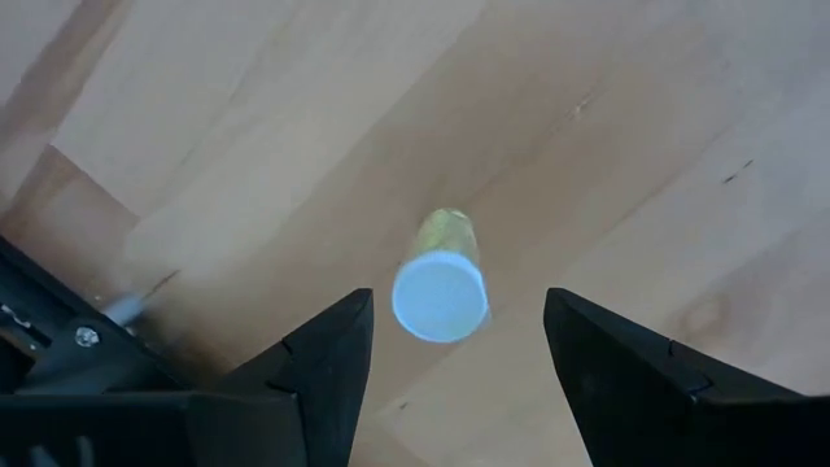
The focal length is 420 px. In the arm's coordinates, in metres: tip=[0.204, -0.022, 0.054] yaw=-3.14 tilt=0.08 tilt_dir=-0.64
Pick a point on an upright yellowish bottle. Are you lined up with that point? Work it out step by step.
Upright yellowish bottle: pixel (441, 287)
Where the gripper would land: (457, 295)
Error right in the image ≈ -0.005 m
Error up in the image ≈ 0.002 m
Image right, in the arm's axes = (cos(yaw), sin(yaw)) = (cos(-3.14), sin(-3.14)) = (-1.000, -0.002)
Image up, in the arm's axes = (-sin(yaw), cos(yaw)) = (0.002, -1.000)
Move = error right × image right + error up × image up = -0.005 × (-1.000, -0.002) + 0.002 × (0.002, -1.000) = (0.005, -0.002) m
New position = tip + move = (0.204, -0.022) + (0.005, -0.002) = (0.209, -0.024) m
Length of the move = √(0.005² + (-0.002)²) = 0.005 m
Lined up (within 0.02 m)? 0.005 < 0.02, so yes
